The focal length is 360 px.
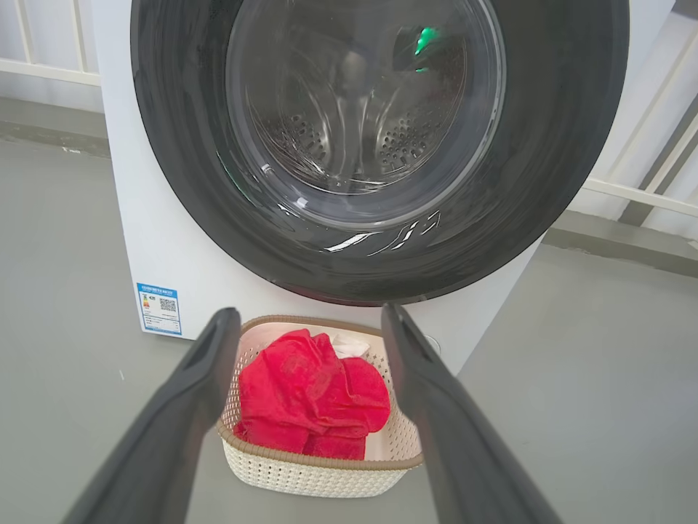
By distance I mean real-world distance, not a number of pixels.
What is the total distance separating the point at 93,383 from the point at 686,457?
44.26 inches

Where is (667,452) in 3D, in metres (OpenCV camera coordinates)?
(0.632, 0.377, 0.696)

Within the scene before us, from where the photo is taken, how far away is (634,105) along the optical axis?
1316 mm

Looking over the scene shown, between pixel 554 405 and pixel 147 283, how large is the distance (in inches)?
32.24

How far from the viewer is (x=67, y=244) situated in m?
0.810

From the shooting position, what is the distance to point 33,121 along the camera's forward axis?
1183 mm

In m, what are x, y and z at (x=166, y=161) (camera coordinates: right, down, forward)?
(-0.223, -0.122, 0.422)

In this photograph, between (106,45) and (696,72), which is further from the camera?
(696,72)

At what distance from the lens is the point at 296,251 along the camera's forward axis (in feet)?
1.587

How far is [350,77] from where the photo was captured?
43.0 centimetres

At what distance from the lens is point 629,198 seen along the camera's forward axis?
150.7 centimetres

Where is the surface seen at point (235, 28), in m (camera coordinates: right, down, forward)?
(-0.125, -0.259, 0.392)

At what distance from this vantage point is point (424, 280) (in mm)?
472

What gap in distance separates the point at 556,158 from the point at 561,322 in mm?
771

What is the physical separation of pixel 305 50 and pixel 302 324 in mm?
385

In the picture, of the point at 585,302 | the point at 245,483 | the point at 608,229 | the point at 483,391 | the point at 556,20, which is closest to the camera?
the point at 556,20

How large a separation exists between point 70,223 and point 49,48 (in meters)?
0.765

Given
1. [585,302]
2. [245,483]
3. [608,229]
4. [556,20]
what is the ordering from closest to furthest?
1. [556,20]
2. [245,483]
3. [585,302]
4. [608,229]

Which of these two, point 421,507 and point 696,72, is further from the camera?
point 696,72

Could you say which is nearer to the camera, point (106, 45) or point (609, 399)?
point (106, 45)

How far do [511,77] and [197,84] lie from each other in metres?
0.339

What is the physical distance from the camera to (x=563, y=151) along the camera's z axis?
1.244ft

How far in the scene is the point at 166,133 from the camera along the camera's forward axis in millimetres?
405
